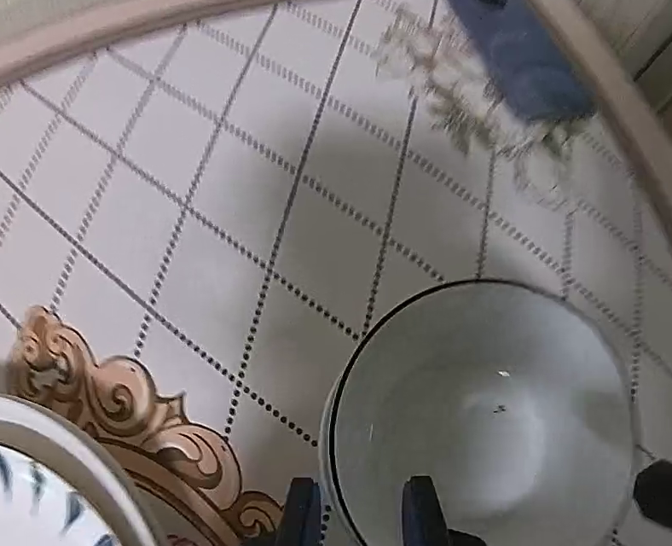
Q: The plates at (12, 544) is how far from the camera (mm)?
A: 198 mm.
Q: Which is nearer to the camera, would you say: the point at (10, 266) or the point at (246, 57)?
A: The point at (10, 266).
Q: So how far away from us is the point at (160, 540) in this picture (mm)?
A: 199 mm.
